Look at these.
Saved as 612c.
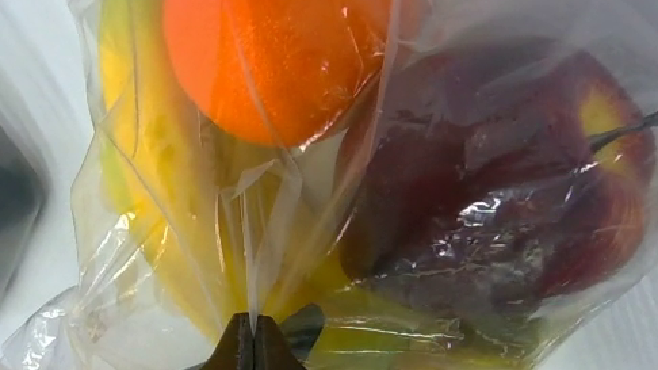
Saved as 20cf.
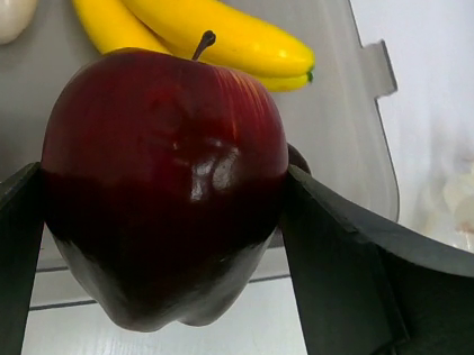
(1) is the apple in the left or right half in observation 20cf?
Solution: Left
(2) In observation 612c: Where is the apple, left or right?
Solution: Right
